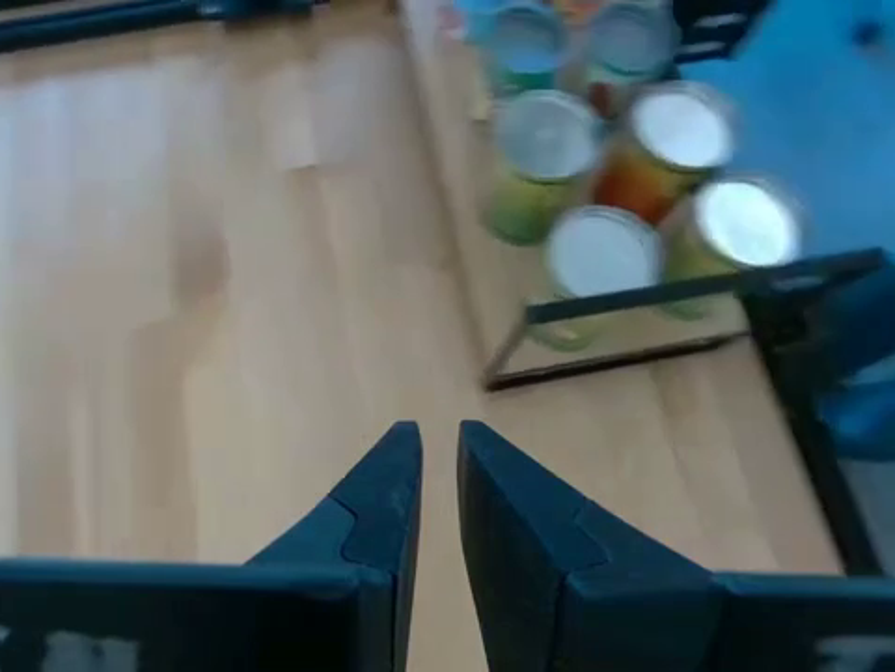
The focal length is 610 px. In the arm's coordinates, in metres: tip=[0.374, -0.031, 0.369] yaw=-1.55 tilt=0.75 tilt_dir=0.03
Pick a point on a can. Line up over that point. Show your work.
Can: at (675, 142)
Going straight down, the gripper lands at: (398, 559)
Gap right in the image ~ 0.182 m
Gap up in the image ~ 0.248 m
Image right, in the arm's axes = (cos(yaw), sin(yaw)) = (cos(-1.55), sin(-1.55)) = (0.021, -1.000)
Image up, in the arm's axes = (-sin(yaw), cos(yaw)) = (1.000, 0.021)
Move = gap right * image right + gap up * image up = 0.182 * (0.021, -1.000) + 0.248 * (1.000, 0.021) = (0.252, -0.177) m
Goal = tip + move = (0.374, -0.031) + (0.252, -0.177) = (0.626, -0.208) m
Length of the move = sqrt(0.252**2 + (-0.177)**2) = 0.308 m
Lined up before moving (within 0.02 m)? 0.308 >= 0.02, so no
